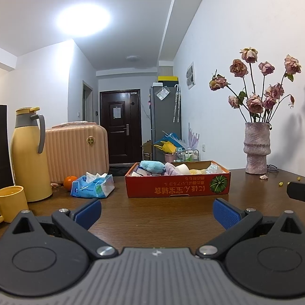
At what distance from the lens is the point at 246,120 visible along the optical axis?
3.703ft

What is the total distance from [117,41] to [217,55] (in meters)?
2.318

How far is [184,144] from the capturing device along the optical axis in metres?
2.807

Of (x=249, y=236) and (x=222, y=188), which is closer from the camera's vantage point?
(x=249, y=236)

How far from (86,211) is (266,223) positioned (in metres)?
0.114

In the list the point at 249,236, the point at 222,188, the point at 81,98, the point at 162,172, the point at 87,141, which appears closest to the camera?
the point at 249,236

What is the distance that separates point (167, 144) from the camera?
2.943 metres

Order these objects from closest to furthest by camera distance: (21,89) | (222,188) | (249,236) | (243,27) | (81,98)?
(249,236)
(222,188)
(243,27)
(21,89)
(81,98)

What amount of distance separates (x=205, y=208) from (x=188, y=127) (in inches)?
97.47

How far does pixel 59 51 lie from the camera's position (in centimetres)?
250.1

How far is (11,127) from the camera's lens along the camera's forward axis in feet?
8.354

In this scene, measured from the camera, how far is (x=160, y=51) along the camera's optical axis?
331.7 cm

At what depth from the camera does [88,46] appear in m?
2.928

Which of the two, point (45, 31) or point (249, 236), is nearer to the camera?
point (249, 236)

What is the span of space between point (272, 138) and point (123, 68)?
4465mm

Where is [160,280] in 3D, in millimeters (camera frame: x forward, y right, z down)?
(43, 2, 39)

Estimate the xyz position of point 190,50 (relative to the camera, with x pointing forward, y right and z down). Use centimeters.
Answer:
(227.1, 56.2, -154.1)

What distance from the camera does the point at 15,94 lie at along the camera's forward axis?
2.491m

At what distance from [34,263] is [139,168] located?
0.548 metres

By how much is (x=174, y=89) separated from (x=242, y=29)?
90.84 inches

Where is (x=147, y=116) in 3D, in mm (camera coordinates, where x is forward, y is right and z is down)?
(4980, -167, -1034)

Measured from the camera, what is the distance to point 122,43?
3001 mm

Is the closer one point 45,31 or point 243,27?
point 243,27
